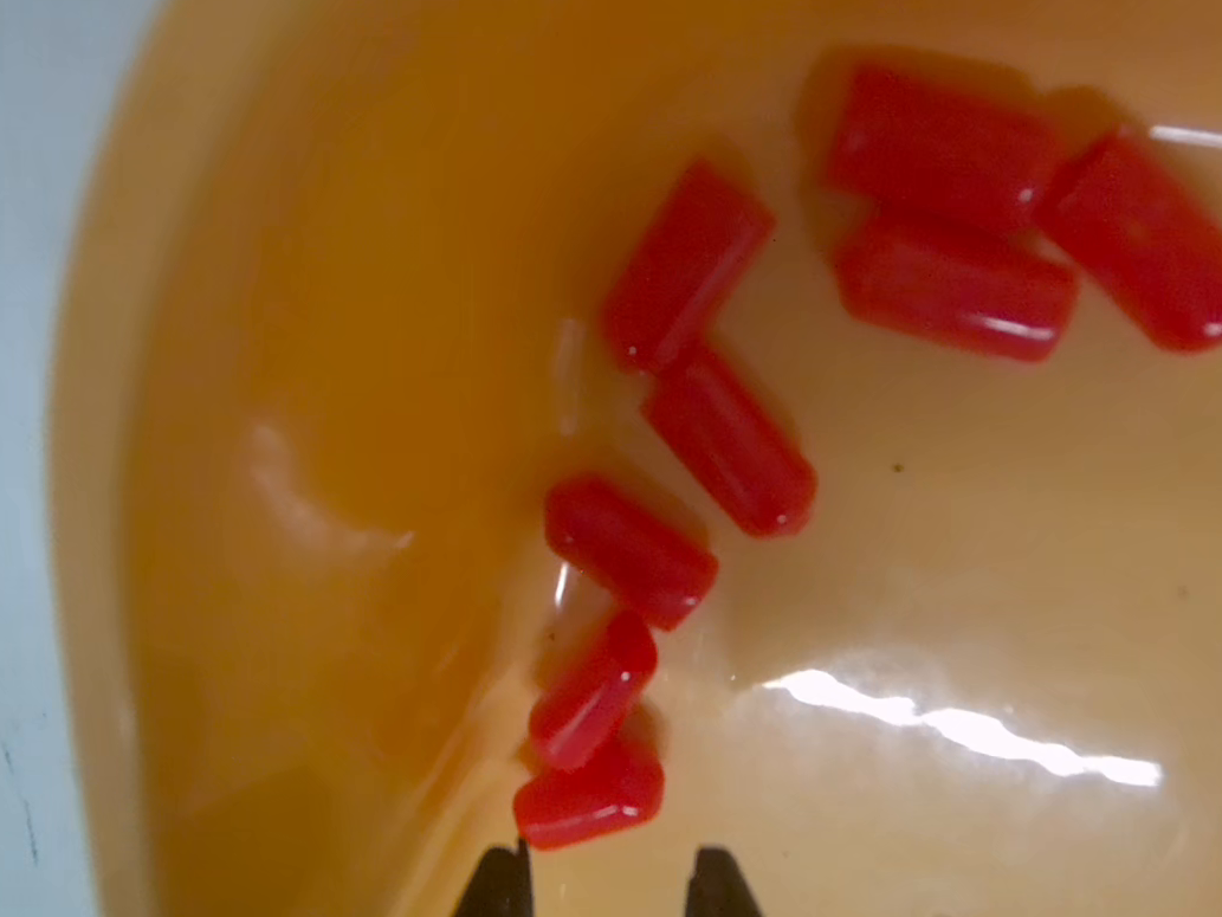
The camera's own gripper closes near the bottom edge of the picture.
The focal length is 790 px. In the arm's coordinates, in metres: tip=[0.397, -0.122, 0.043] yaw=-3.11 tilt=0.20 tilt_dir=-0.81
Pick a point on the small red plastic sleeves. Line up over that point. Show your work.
Small red plastic sleeves: pixel (586, 800)
Where the gripper would land: (633, 732)
Gap right in the picture ≈ -0.007 m
Gap up in the picture ≈ -0.010 m
Picture right, in the arm's axes = (cos(yaw), sin(yaw)) = (cos(-3.11), sin(-3.11)) = (-1.000, -0.032)
Picture up, in the arm's axes = (-sin(yaw), cos(yaw)) = (0.032, -1.000)
Move = gap right · picture right + gap up · picture up = -0.007 · (-1.000, -0.032) + (-0.010) · (0.032, -1.000) = (0.007, 0.010) m
Goal = tip + move = (0.397, -0.122) + (0.007, 0.010) = (0.404, -0.112) m
Distance to move = √(0.007² + 0.010²) = 0.012 m
Lined up before moving (within 0.02 m)? 0.012 < 0.02, so yes
